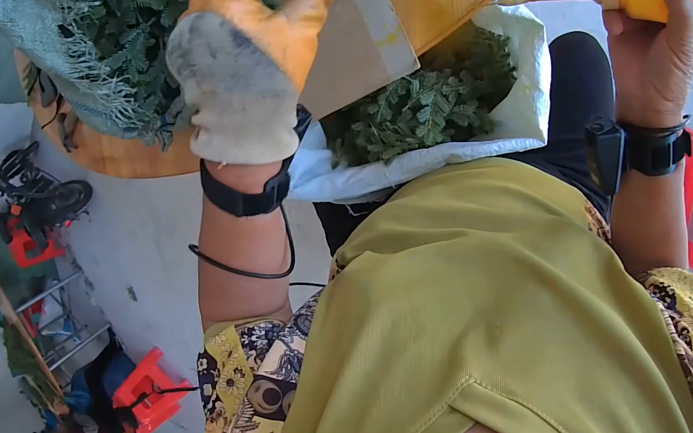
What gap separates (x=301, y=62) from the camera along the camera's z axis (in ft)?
0.650

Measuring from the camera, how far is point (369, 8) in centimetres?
26.9

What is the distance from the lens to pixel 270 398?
0.232 metres

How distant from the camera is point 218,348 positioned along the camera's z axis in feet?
0.918

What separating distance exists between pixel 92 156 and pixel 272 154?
0.493 meters

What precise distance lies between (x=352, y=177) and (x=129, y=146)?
1.120 feet

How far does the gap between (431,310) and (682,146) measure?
25.0cm

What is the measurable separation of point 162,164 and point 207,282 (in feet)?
0.764

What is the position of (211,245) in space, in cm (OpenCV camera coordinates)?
(-11.4, 2.5, 28.5)

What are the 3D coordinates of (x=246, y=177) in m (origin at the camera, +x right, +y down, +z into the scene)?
(-0.066, -0.026, 0.228)

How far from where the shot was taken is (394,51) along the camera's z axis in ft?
0.908

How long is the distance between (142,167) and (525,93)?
0.529 m

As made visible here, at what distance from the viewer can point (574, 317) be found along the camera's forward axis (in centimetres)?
18.9

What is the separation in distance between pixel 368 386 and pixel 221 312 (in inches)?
6.88

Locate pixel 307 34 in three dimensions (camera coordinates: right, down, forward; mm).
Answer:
(-24, -107, 190)

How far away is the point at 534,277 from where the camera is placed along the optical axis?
8.65 inches

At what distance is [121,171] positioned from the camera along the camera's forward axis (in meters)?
0.474

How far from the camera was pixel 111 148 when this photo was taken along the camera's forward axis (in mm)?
474
